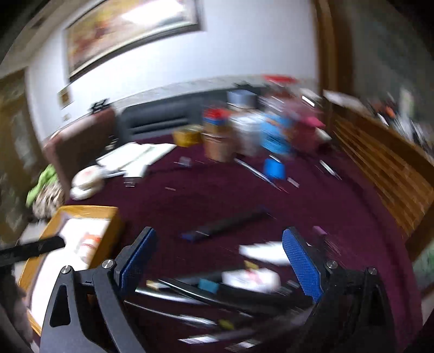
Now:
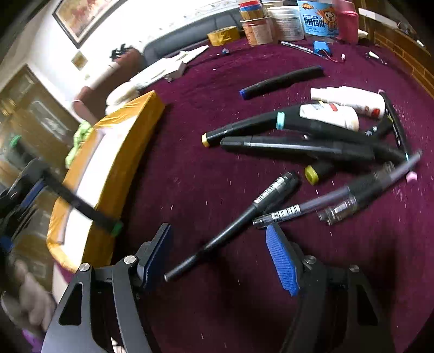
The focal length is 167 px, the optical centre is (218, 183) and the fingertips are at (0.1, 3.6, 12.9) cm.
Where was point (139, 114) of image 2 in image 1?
[101, 230]
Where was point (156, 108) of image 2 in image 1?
[117, 226]
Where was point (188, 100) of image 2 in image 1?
[145, 224]
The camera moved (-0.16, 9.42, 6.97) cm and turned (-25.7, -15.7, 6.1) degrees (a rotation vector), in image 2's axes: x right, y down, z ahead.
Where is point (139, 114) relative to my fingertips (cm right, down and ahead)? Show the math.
In image 1: (101, 230)
Lens distortion: too large to triangulate
Depth ≈ 22.1 cm
Right of the camera ≈ -12.2 cm
Down from the camera ≈ -10.6 cm
From the fingertips = (right, down, depth) - fingertips = (-12.2, -10.6, 22.1) - (0.1, 3.6, 12.9) = (-12.3, -14.2, 9.2) cm
Between the fingers? no
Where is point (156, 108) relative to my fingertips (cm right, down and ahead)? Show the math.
In image 1: (117, 226)
Lens distortion: too large to triangulate
Depth ≈ 25.7 cm
Right of the camera ≈ -10.7 cm
Down from the camera ≈ -13.1 cm
From the fingertips = (right, down, depth) - fingertips = (-10.7, -13.1, 25.7) - (0.1, 3.6, 12.9) = (-10.8, -16.7, 12.8) cm
Between the fingers? no
